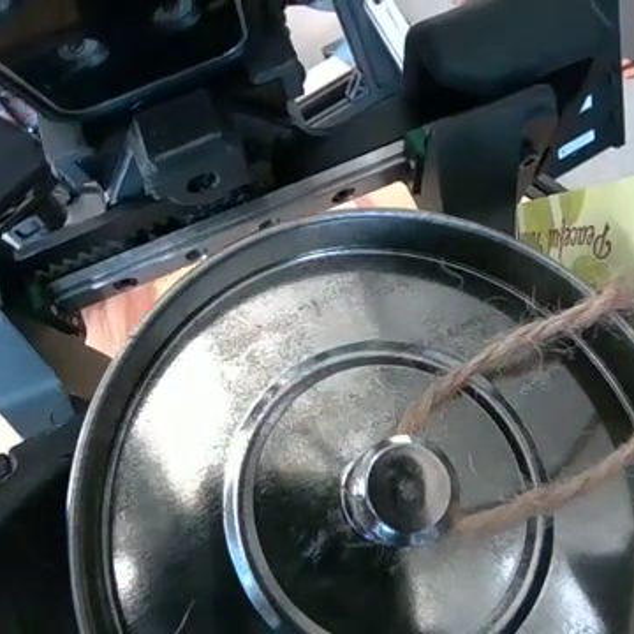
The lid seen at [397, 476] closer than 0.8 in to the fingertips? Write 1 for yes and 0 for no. 0
